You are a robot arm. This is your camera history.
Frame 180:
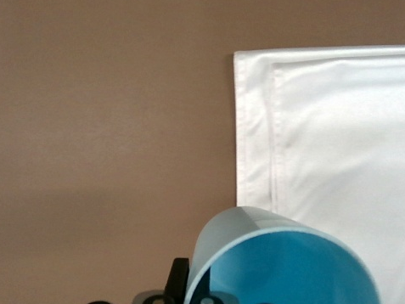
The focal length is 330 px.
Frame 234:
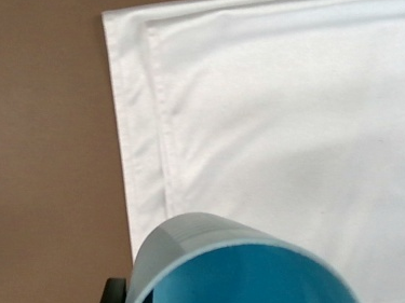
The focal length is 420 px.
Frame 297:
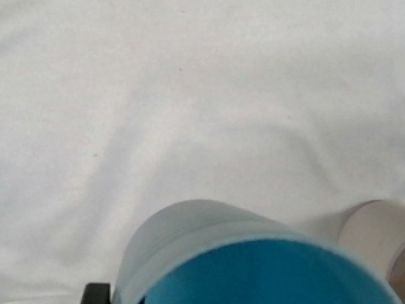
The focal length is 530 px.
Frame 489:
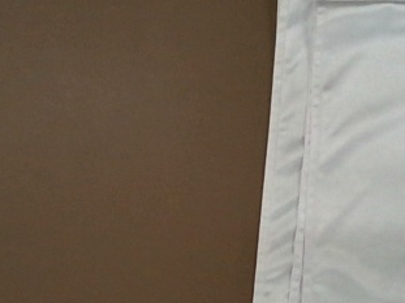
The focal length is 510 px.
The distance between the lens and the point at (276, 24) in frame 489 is 569 mm.
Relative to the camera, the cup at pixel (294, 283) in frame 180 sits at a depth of 182 mm.
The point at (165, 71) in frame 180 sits 392 mm from the camera.
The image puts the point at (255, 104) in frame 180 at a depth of 388 mm.
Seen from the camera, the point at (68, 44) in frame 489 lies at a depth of 590 mm.
